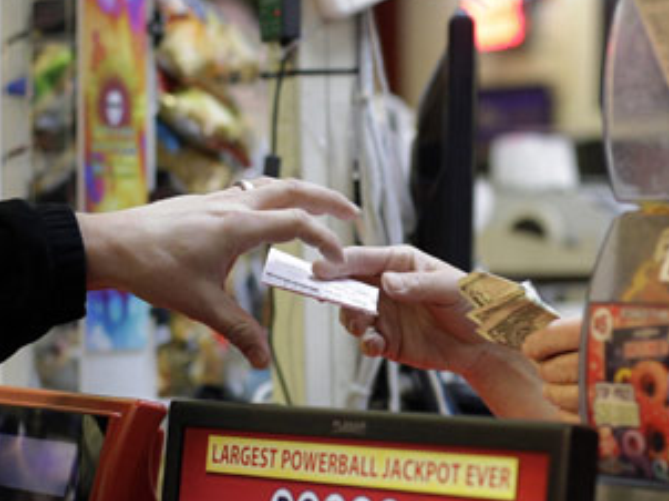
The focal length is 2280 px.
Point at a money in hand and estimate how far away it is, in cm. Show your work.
Location: (503, 309)
Opposite edges: (457, 284), (543, 326)
Size in the image = √((543 - 457)² + (326 - 284)²) = 96 px
Actual size ≈ 7.0 cm
Depth = focal length · actual size / size in the image = 2280 · 7.0 / 96 = 166.2 cm
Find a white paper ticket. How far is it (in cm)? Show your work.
Location: (315, 287)
Opposite edges: (264, 267), (377, 304)
Size in the image = √((377 - 264)² + (304 - 267)²) = 119 px
Actual size ≈ 8.8 cm
Depth = focal length · actual size / size in the image = 2280 · 8.8 / 119 = 168.6 cm
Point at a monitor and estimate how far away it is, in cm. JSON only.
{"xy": [63, 473], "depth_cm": 167.9}
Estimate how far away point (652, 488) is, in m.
1.467
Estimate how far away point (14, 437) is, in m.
1.729
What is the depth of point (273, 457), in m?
1.536
